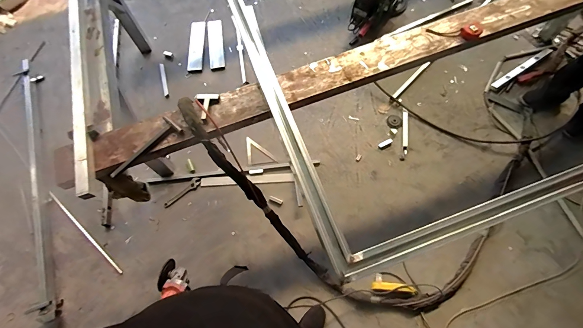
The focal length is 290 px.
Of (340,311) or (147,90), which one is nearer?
(340,311)

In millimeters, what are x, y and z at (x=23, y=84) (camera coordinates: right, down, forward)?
(-1759, -520, 1910)

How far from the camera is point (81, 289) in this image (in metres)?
1.435

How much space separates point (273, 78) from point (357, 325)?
1.150 meters

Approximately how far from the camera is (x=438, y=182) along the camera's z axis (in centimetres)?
156.2

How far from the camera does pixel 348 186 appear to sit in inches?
63.15

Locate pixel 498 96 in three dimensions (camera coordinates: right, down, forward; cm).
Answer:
(126.6, -41.2, 177.4)

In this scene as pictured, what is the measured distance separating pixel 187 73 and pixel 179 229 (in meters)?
1.022

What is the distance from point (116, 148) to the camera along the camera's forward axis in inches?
40.33

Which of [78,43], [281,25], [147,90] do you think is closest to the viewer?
[78,43]

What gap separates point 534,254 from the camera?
139.8 centimetres

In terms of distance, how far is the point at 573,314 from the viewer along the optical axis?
1.330m

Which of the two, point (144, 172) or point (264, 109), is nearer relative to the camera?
point (264, 109)

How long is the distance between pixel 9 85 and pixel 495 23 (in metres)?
2.810

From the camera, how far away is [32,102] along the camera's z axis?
194.3 centimetres

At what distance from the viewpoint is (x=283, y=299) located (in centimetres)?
139.7

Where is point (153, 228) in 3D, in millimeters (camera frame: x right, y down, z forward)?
(-740, 349, 1561)

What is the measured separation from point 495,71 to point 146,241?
2.295m

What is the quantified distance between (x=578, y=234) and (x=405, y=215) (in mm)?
802

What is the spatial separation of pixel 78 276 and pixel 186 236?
1.831 ft

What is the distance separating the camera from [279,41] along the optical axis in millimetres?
2100

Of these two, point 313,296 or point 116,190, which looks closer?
point 116,190

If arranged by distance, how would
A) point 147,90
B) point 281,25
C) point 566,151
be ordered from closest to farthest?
point 566,151 < point 147,90 < point 281,25
